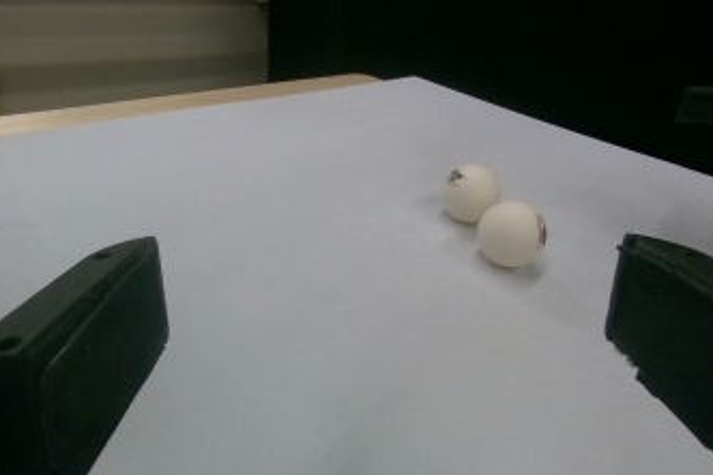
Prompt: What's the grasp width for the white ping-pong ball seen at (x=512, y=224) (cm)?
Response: The white ping-pong ball seen at (x=512, y=224): about 3.7cm.

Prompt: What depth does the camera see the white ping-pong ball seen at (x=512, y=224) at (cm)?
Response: It's 26.7cm away.

